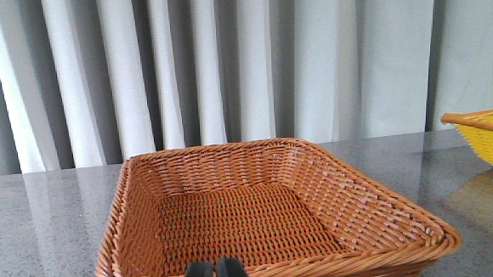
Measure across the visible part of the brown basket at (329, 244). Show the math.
Physical size ≈ 25.4 cm
Edge pixels: (107, 222), (459, 244)
Size in the image = sqrt((459 - 107)^2 + (244 - 222)^2) = 353 px
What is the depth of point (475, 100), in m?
0.798
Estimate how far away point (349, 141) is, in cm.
80.7
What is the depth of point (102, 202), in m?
0.581
